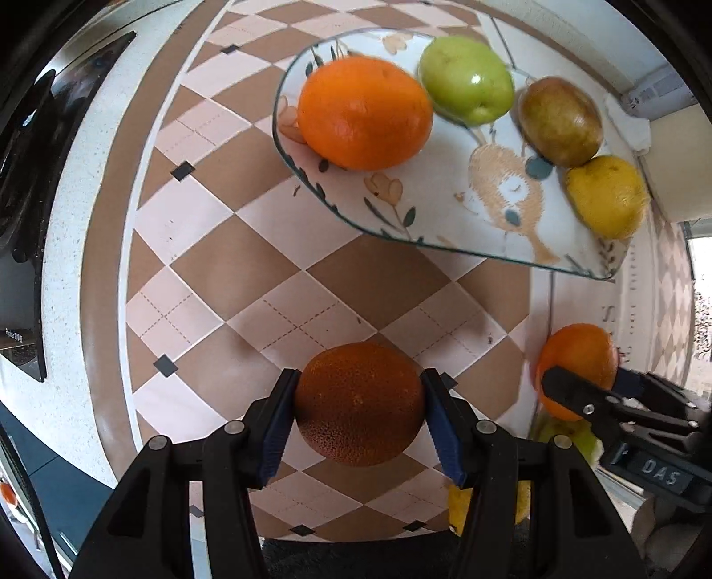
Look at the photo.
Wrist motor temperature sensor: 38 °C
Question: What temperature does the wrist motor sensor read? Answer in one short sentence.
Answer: The wrist motor sensor reads 38 °C.

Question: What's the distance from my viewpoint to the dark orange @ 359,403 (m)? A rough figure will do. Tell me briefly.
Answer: Around 0.09m.

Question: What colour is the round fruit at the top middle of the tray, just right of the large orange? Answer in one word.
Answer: Green

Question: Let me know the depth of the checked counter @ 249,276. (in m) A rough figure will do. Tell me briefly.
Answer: Estimated at 0.14m.

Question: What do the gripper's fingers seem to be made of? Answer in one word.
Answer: Plastic

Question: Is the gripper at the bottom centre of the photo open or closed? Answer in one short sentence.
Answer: The gripper is closed around a round fruit.

